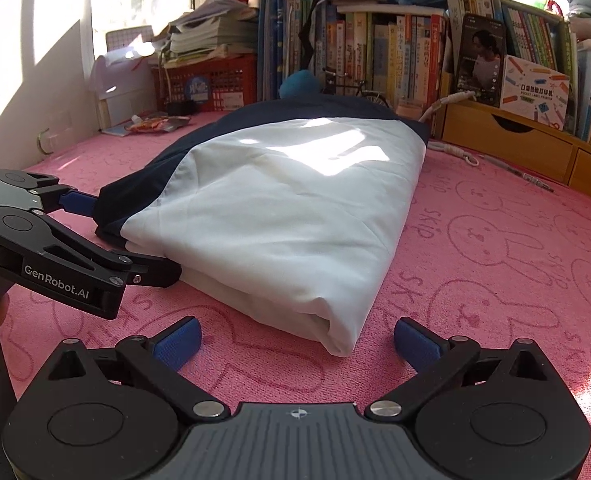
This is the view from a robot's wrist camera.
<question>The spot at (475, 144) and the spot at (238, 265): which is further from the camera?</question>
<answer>spot at (475, 144)</answer>
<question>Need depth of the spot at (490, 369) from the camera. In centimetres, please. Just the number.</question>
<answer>7.3</answer>
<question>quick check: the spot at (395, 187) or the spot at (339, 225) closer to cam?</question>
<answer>spot at (339, 225)</answer>
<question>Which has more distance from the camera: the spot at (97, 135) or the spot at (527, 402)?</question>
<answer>spot at (97, 135)</answer>
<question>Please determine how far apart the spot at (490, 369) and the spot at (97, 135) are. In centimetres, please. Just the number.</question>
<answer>83.4</answer>
